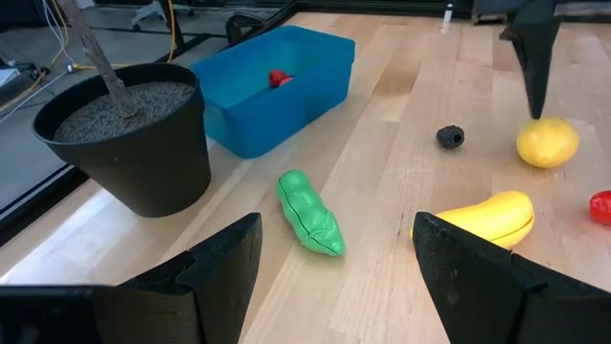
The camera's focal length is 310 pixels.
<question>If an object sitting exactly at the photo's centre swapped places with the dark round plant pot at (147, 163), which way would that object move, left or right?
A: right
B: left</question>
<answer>B</answer>
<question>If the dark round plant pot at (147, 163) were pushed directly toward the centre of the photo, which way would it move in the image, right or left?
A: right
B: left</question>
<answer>A</answer>
